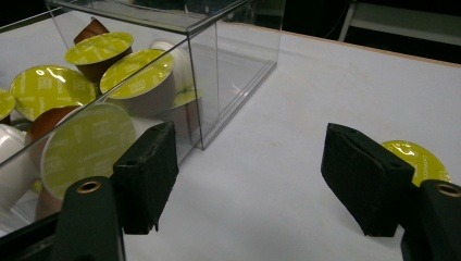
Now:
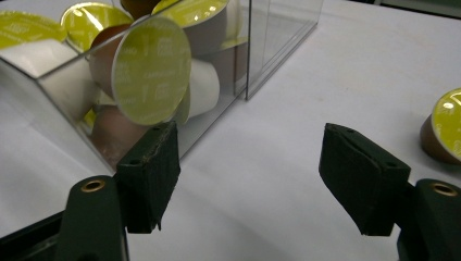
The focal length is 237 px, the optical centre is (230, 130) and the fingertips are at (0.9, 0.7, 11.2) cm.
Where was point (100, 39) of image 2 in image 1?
[37, 136]
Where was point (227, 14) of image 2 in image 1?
[175, 75]
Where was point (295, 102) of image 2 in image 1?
[250, 149]
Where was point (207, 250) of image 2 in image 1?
out of view
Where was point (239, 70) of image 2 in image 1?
[192, 123]
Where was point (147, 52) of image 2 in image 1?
[80, 139]
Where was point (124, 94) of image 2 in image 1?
[57, 181]
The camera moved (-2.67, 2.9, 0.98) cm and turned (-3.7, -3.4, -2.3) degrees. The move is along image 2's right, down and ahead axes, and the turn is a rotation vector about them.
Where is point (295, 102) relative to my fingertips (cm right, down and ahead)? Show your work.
In image 1: (250, 149)
Lens distortion: small
Without the rotation = (250, 149) rotated by (3.7, 3.4, 2.3) degrees = (264, 135)
Shift in y = 135 − 102 = 33 px
Pixels from centre = 135 − 130 = 5 px
Depth = (focal length × move down − pixels from centre × move ahead) ÷ shift = (237 × 2.9 − 5 × 0.98) ÷ 33 = (687.3 − 4.9) ÷ 33 = 682.4 ÷ 33 = 20.7 cm
Right of the camera = (x − centre x) × depth ÷ focal length = (295 − 230) × 20.7 ÷ 237 = 5.7 cm
Down from the camera = (y − centre y) × depth ÷ focal length = (102 − 130) × 20.7 ÷ 237 = -2.4 cm
From the fingertips = (right, down, depth) − fingertips = (5.7, -2.4, 20.7) − (0.9, 0.7, 11.2) = (4.8, -3.1, 9.5) cm
If I closed now, would that point be between the fingertips? no
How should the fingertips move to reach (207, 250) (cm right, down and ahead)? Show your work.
In image 1: out of view, so can't triangulate
Depth ≈ 13.0 cm
Right of the camera = (x − centre x) × depth ÷ focal length = (207 − 230) × 13.0 ÷ 237 = -1.3 cm
Down from the camera = (y − centre y) × depth ÷ focal length = (250 − 130) × 13.0 ÷ 237 = 6.6 cm
From the fingertips = (right, down, depth) − fingertips = (-1.3, 6.6, 13.0) − (0.9, 0.7, 11.2) = (-2.2, 5.9, 1.8) cm
If I closed now, would that point be between the fingertips? no
